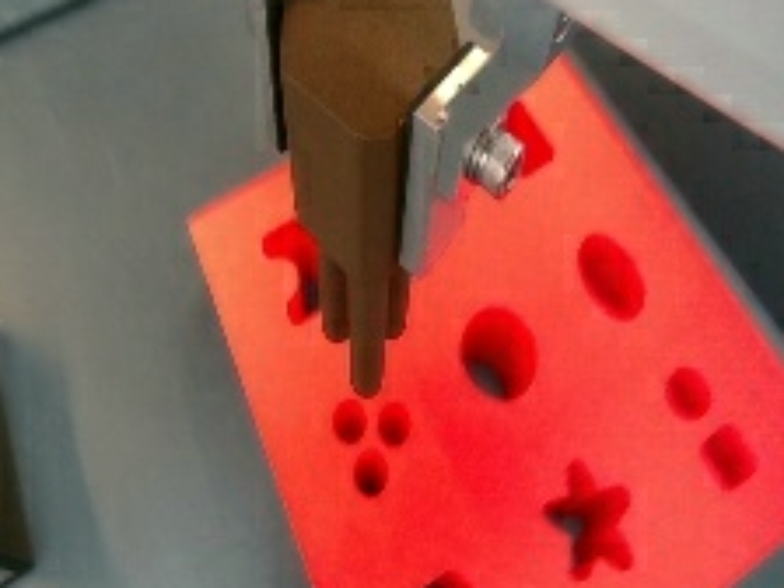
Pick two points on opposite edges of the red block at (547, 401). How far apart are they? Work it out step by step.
True size: about 23.2 cm
Edge pixels: (284, 504), (750, 323)
Apparent size = sqrt((750 - 284)^2 + (504 - 323)^2) = 500 px
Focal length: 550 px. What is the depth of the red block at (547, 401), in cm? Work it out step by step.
Distance = focal length * true size / apparent size = 550 * 23.2 / 500 = 25.5 cm
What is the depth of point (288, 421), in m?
0.248
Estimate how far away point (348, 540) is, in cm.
23.0
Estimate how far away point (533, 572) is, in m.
0.224
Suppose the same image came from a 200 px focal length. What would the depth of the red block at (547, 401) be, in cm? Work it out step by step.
Distance = focal length * true size / apparent size = 200 * 23.2 / 500 = 9.3 cm
